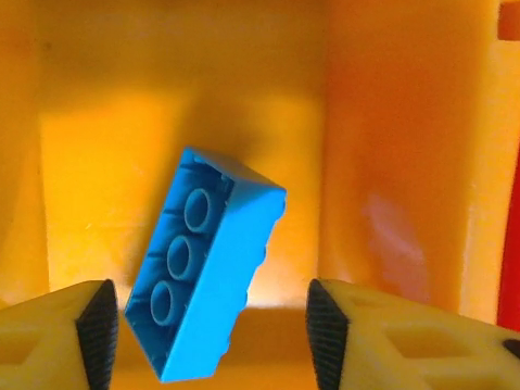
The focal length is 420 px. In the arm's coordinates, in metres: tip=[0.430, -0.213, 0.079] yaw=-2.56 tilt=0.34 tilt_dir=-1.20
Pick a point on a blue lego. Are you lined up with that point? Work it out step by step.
Blue lego: at (206, 264)
Spot straight below the gripper: (206, 263)
Offset right in the image ~ 0.000 m
Offset up in the image ~ 0.000 m
Image right, in the arm's axes = (cos(yaw), sin(yaw)) = (cos(-2.56), sin(-2.56)) = (-0.836, -0.549)
Image up, in the arm's axes = (-sin(yaw), cos(yaw)) = (0.549, -0.836)
Move = offset right * image right + offset up * image up = 0.000 * (-0.836, -0.549) + 0.000 * (0.549, -0.836) = (0.000, 0.000) m
Goal = tip + move = (0.430, -0.213) + (0.000, 0.000) = (0.430, -0.213) m
Distance to move = sqrt(0.000**2 + 0.000**2) = 0.000 m
Lined up (within 0.02 m)? 0.000 < 0.02, so yes
